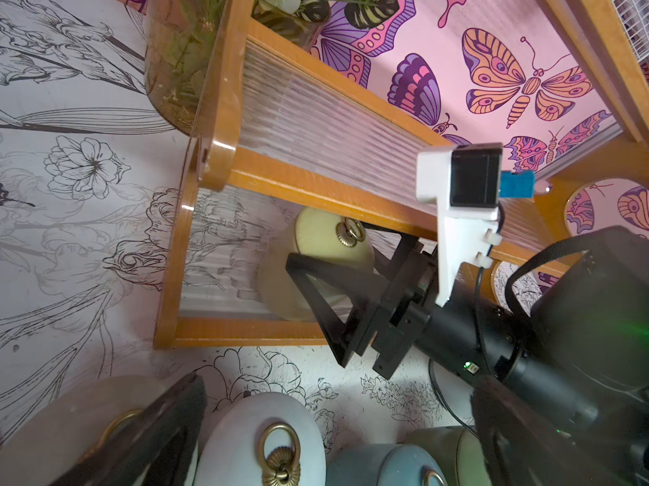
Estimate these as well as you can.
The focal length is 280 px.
Question: Can you tell me the distance from the gripper's fingers to the pale yellow-green canister at (322, 235)? Give it in millimeters. Just the number.
Answer: 132

